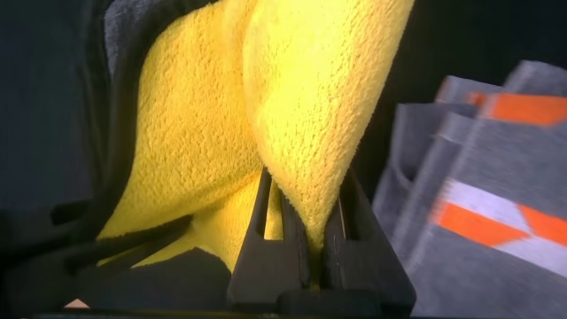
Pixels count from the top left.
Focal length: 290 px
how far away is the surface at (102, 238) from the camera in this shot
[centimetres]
13.9 cm or so.
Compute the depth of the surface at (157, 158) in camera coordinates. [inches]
The depth is 4.9 in.
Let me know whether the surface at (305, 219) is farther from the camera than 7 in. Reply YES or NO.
NO
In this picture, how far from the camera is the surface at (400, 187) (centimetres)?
I'd estimate 20.7 cm.
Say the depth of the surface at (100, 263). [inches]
It's roughly 5.3 in from the lens.
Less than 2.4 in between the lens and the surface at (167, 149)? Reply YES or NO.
NO
